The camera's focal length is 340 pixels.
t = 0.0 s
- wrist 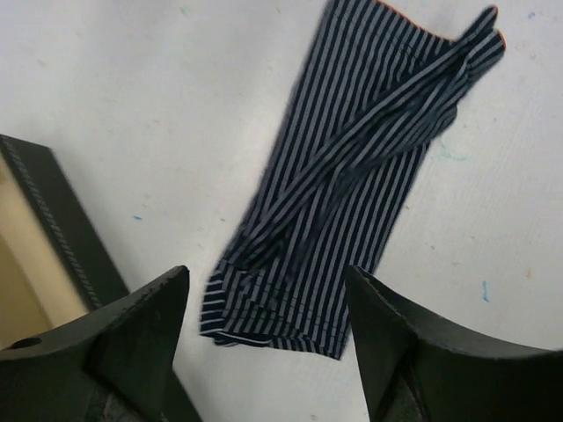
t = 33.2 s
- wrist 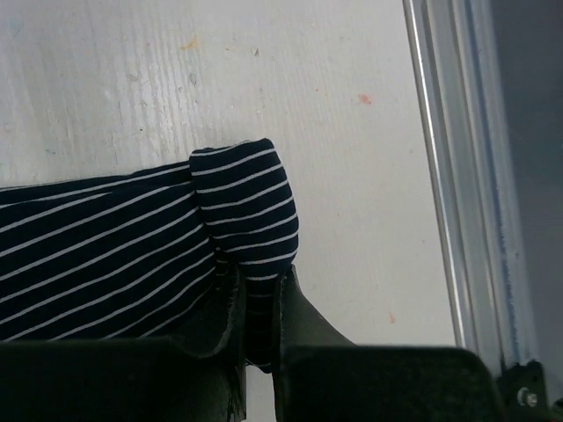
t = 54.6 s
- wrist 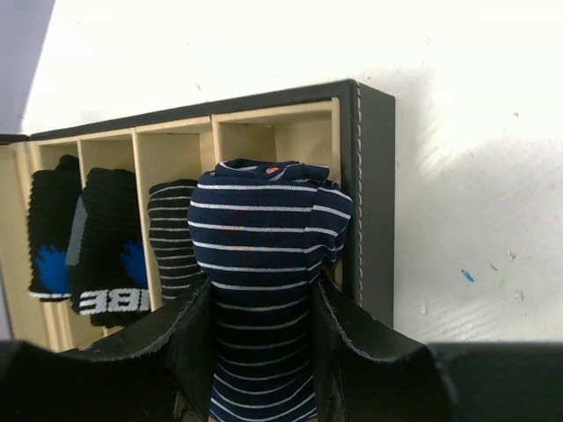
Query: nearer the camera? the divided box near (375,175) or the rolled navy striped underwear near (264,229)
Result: rolled navy striped underwear
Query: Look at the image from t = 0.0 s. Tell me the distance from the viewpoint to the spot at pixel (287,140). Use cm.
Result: 25.3
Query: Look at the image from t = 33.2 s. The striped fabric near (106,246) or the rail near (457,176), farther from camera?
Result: rail
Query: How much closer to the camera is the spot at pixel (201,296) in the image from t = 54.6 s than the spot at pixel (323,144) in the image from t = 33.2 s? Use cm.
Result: 7.4
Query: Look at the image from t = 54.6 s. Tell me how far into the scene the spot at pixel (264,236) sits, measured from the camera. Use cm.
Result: 10.7
